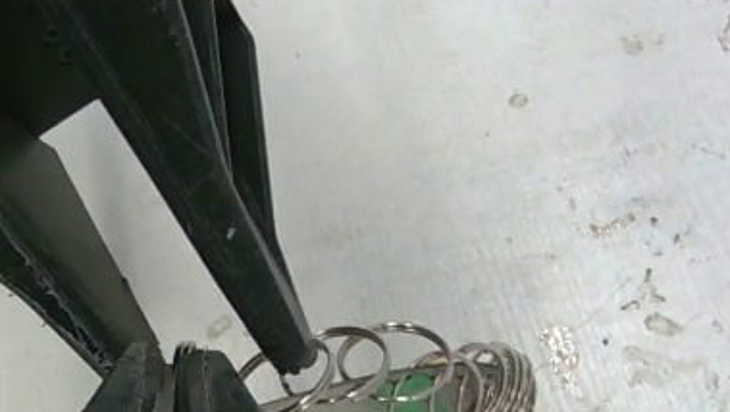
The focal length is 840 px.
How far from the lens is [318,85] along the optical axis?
36.3 cm

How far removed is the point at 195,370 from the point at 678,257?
225 mm

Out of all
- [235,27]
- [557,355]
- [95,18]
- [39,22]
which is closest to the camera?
[95,18]

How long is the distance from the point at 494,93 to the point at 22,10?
23.1cm

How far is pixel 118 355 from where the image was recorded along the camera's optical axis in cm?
14.6

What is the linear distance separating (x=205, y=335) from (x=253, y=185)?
0.163 m

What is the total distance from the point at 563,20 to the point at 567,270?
4.20 inches

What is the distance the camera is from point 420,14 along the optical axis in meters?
0.371

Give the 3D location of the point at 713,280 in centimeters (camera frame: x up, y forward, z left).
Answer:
(-2.5, 30.4, -11.3)

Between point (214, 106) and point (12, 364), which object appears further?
point (12, 364)

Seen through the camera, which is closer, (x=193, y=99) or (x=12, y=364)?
(x=193, y=99)

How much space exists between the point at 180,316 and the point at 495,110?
0.147 meters

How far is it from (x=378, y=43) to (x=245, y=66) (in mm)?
189

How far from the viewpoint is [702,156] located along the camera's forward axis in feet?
1.063

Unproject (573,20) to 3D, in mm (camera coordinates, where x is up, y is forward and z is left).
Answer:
(72, 357, -79)

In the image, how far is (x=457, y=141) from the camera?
34.1 cm

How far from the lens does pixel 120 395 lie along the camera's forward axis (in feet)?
0.360

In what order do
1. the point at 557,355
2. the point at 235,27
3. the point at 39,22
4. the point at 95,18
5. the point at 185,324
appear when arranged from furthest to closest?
1. the point at 185,324
2. the point at 557,355
3. the point at 235,27
4. the point at 39,22
5. the point at 95,18

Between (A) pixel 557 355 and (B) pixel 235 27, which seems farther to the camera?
(A) pixel 557 355

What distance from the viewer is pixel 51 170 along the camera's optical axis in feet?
0.538

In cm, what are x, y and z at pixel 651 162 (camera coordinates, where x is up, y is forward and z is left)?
(1.5, 32.6, -9.9)

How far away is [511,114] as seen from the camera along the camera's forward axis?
0.343 meters

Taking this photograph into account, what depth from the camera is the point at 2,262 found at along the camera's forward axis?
0.443 feet
